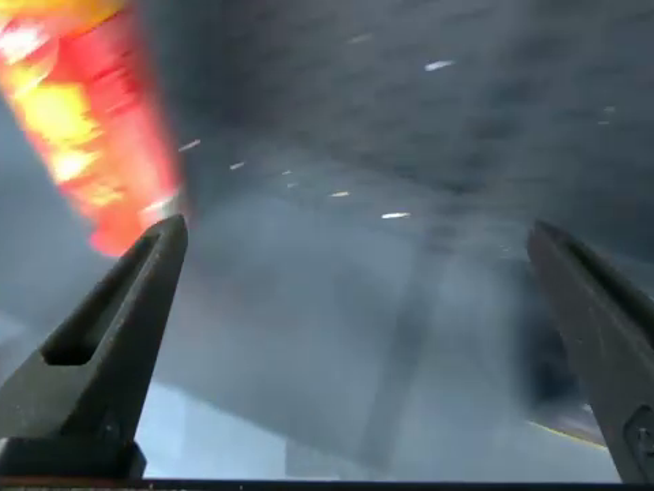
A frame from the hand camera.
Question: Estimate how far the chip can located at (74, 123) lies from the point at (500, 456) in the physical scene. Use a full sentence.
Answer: The point at (500, 456) and the chip can located at (74, 123) are 318 mm apart.

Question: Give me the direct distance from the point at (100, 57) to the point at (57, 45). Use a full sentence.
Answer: The actual distance between the point at (100, 57) and the point at (57, 45) is close to 20 mm.

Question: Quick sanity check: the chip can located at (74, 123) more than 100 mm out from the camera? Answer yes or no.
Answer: yes

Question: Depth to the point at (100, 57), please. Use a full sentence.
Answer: The point at (100, 57) sits 227 mm from the camera.

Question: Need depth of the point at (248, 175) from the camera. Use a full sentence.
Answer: The distance between the lens and the point at (248, 175) is 393 mm.

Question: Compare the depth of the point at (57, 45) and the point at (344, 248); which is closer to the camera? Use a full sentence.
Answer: Measured from the camera, the closer of the point at (57, 45) and the point at (344, 248) is the point at (57, 45).

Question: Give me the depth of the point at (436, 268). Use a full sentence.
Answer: In camera coordinates, the point at (436, 268) has a depth of 356 mm.

